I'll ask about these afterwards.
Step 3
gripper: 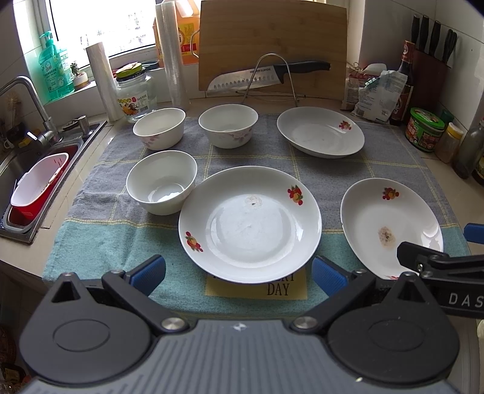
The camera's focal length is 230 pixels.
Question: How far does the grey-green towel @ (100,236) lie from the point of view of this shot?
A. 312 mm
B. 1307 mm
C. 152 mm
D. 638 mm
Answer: A

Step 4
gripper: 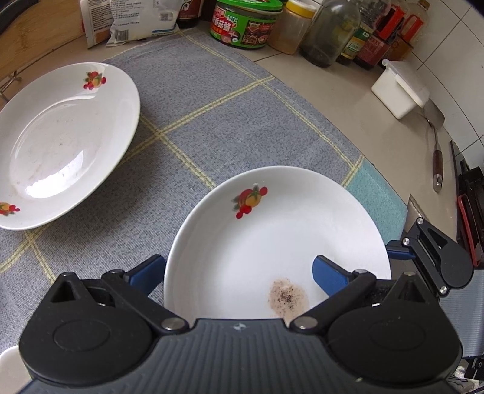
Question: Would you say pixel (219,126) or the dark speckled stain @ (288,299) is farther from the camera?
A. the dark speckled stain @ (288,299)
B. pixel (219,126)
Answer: B

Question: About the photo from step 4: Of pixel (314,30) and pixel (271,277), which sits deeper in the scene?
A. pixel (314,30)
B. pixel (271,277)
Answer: A

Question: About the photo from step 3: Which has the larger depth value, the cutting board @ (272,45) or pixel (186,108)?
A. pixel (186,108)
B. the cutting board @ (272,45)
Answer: A

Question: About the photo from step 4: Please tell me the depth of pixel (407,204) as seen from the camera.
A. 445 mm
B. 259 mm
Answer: B

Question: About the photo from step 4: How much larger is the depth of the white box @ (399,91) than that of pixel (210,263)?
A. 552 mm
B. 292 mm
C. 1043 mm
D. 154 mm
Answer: D

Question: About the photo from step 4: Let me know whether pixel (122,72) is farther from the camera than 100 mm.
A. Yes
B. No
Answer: A

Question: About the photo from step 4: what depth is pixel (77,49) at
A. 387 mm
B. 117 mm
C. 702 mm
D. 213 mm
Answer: D

